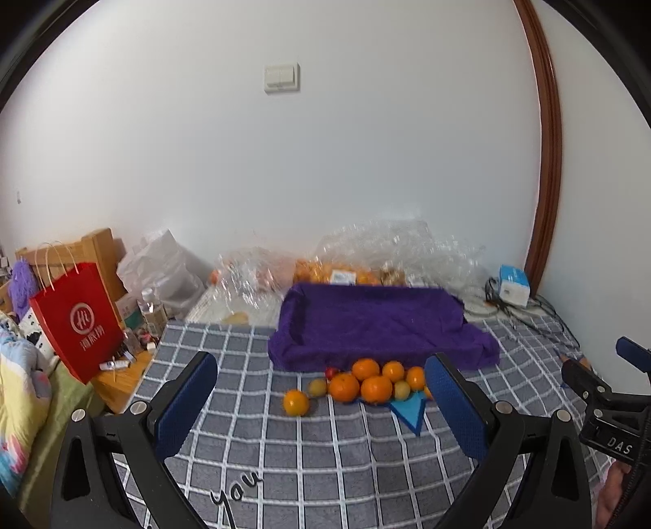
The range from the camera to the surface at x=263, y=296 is 49.9 cm.
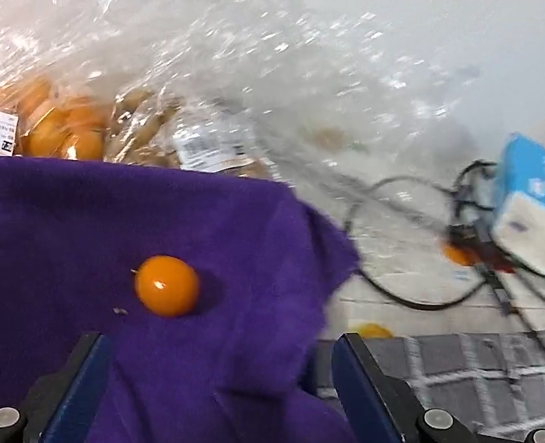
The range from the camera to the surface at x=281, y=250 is 22.3 cm.
